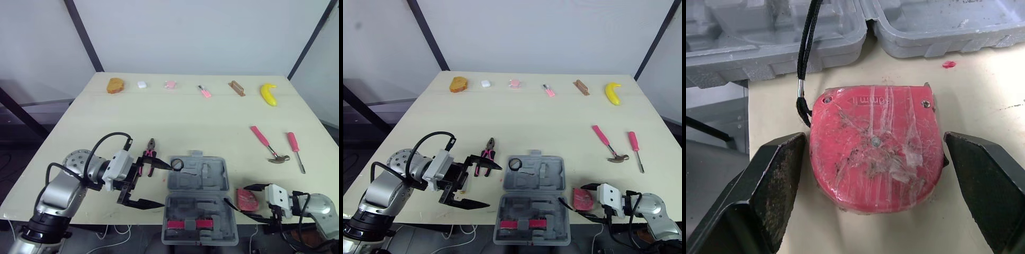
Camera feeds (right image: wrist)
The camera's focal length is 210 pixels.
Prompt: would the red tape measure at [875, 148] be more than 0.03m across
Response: yes

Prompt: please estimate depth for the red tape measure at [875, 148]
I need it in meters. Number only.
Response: 0.082

